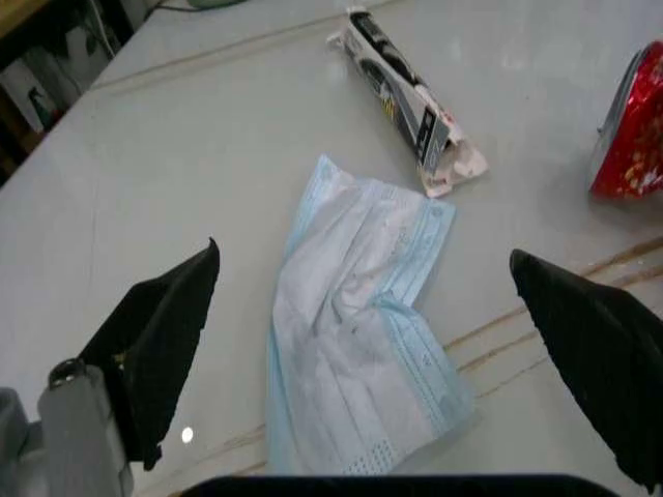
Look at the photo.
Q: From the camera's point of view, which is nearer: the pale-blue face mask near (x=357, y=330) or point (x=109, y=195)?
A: the pale-blue face mask near (x=357, y=330)
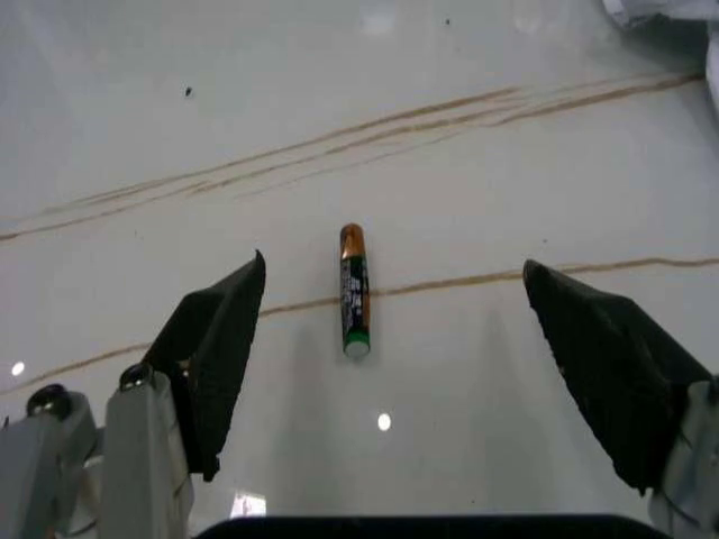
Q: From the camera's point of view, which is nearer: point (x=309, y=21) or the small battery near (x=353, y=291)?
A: the small battery near (x=353, y=291)
